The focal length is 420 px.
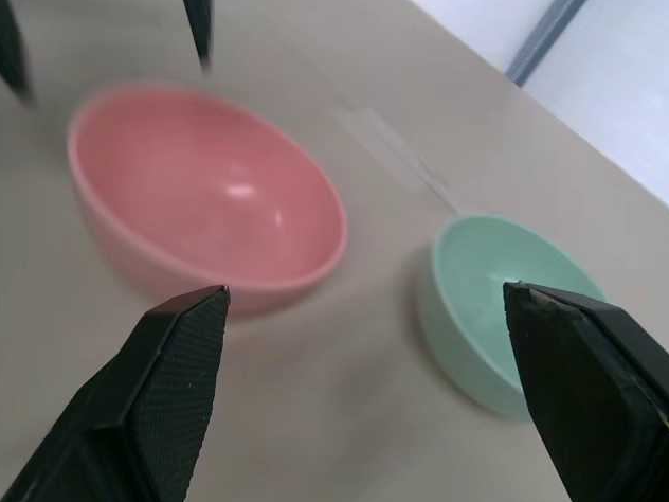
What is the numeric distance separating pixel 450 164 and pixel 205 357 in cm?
38.2

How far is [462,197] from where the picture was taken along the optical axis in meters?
0.390

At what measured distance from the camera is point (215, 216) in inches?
9.82

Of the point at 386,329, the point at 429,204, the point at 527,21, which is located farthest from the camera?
the point at 527,21

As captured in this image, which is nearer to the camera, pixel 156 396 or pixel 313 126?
pixel 156 396

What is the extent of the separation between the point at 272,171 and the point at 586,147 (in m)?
0.651

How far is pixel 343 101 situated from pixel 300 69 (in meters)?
0.057

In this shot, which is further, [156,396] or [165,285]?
[165,285]

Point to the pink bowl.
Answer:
[196, 189]

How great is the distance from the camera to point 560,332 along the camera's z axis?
7.5cm

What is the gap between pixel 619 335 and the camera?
0.221 ft

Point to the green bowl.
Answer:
(492, 290)

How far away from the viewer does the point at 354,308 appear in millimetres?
252

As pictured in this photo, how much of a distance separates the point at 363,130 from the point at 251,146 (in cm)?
15.8

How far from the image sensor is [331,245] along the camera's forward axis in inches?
9.27

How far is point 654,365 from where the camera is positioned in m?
0.061

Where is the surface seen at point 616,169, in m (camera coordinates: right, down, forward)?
(0.463, -0.133, 0.686)

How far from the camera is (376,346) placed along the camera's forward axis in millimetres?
241

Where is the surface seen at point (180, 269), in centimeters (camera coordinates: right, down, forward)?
(-6.2, 0.7, 16.7)
